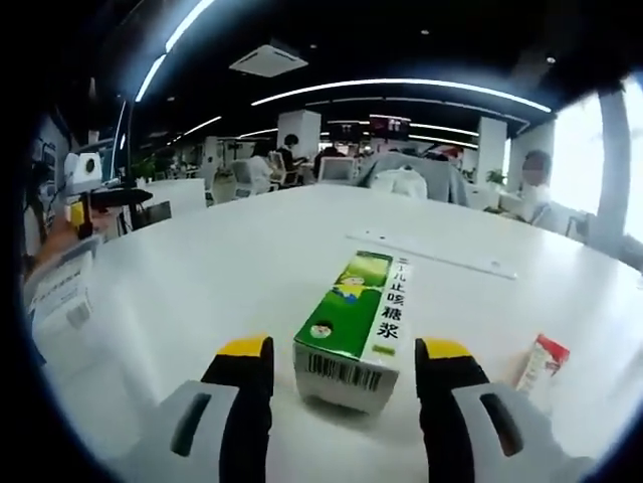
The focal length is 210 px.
Please tell me the depth of the point at (269, 388) as seen from the camera. -> 8cm.
is the point at (299, 239) further away than 70cm from cam
(yes/no) -> No.
Is the point at (473, 295) further away from the camera than the point at (365, 208)? (yes/no) -> No.
Of the point at (447, 308) and the point at (229, 276), which is a longer way from the camera? -> The point at (229, 276).
